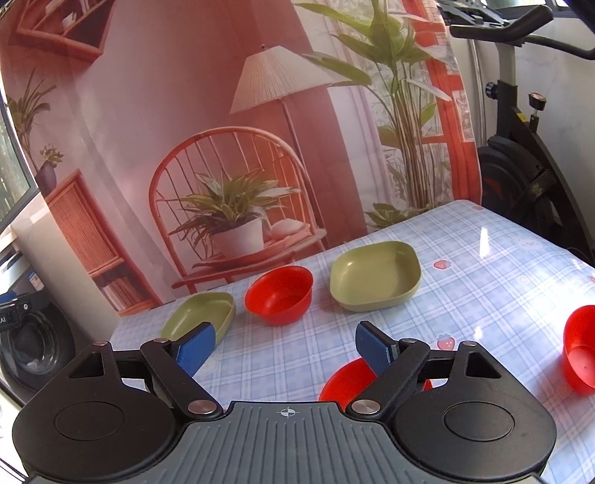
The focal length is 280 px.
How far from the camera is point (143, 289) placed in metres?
0.767

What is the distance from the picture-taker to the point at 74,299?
3.816 ft

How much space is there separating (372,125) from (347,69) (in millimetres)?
150

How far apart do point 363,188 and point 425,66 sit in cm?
37.7

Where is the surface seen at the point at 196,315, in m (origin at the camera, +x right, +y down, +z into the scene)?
(-0.178, 0.110, 0.530)

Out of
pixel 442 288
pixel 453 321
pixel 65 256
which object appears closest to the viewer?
pixel 453 321

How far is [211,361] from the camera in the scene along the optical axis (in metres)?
0.425

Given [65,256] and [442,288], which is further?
[65,256]

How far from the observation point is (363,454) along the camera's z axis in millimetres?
42

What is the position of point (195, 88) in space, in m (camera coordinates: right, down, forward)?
(-0.200, -0.380, 0.511)

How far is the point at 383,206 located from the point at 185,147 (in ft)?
1.725

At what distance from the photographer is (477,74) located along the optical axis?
0.716m

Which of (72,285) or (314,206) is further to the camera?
(72,285)

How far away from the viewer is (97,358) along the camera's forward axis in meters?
0.074

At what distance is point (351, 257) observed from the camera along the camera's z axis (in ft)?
1.590

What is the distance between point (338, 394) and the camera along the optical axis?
0.270 metres

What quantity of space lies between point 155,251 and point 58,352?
37.14 inches

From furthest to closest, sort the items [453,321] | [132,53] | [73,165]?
[73,165], [132,53], [453,321]

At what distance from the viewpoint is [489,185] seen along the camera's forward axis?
712mm

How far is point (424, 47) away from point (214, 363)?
83.6 centimetres

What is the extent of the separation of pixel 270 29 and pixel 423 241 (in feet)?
1.811

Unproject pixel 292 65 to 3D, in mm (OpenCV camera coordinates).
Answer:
(16, -425, 502)

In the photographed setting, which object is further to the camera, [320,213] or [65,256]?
[65,256]
